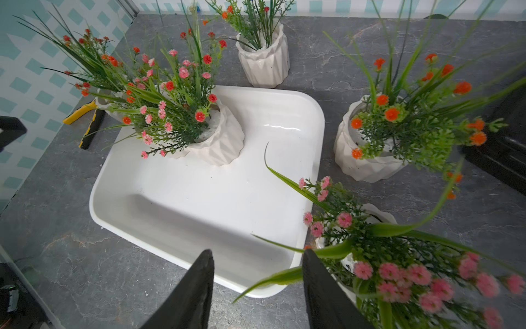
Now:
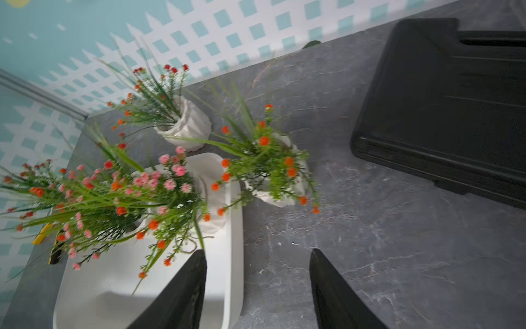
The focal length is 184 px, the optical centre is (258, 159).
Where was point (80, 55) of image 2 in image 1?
out of view
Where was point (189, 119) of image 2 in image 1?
[279, 49]
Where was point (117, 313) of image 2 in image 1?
[149, 217]
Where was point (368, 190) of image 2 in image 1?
[467, 198]
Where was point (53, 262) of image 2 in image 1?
[83, 147]
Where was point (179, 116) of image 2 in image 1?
[267, 41]
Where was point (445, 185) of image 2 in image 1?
out of view
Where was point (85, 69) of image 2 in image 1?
out of view
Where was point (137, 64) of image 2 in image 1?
out of view
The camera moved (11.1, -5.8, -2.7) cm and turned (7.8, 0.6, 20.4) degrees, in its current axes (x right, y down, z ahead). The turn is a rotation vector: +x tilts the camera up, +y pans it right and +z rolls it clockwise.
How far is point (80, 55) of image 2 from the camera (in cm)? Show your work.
Same point in image 1: out of view, so can't triangulate
Estimated depth ≈ 49.4 cm
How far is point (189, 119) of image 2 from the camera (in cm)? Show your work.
Same point in image 1: (279, 49)
Lens distortion: small, but non-square pixels can throw off triangulation
Estimated depth ≈ 35.9 cm
